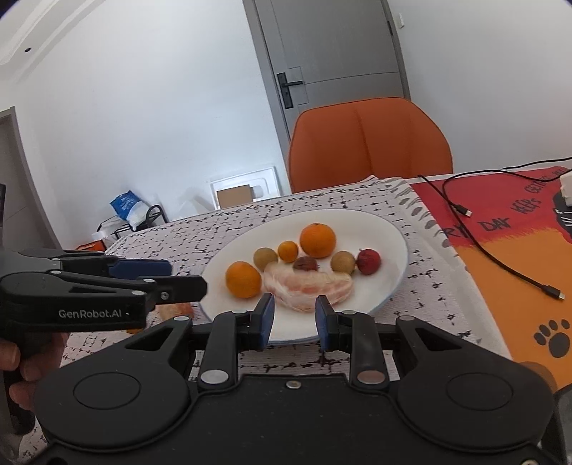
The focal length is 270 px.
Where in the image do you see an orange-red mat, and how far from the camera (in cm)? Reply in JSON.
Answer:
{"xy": [511, 250], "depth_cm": 23.2}

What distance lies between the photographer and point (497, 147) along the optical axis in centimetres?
72.4

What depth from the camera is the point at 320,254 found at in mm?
291

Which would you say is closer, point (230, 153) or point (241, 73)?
point (241, 73)

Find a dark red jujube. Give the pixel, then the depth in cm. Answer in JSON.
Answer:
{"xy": [305, 265], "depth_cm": 25.9}

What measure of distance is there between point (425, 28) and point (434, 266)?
131.4cm

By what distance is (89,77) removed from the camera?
1377 millimetres

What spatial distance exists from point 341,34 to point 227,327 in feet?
5.78

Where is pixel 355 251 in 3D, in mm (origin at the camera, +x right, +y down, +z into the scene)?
(67, 17, 285)

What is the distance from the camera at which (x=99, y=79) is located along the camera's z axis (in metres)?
1.40

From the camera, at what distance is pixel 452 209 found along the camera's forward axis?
13.14 inches

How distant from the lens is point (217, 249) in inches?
15.29

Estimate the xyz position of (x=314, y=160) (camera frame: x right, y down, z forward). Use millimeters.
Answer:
(56, -204, 698)

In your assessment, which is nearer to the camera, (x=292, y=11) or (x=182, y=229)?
(x=182, y=229)

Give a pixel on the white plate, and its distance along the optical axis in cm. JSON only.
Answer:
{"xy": [390, 233], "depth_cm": 25.7}

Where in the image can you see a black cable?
[501,265]

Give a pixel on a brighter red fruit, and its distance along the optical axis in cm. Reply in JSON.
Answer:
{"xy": [368, 262], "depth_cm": 24.6}

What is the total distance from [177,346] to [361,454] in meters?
0.06

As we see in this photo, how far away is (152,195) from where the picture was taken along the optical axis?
1865 millimetres

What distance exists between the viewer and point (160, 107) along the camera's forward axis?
154.2cm

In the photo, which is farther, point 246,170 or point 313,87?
point 246,170

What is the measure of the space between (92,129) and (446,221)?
7.897 ft

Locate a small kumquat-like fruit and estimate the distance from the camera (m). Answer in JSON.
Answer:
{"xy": [288, 251], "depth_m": 0.290}
